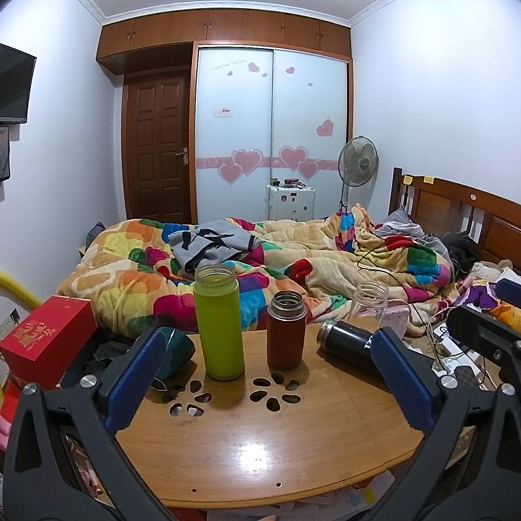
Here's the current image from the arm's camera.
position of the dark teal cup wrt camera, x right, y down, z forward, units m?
(-0.143, 0.140, 0.336)
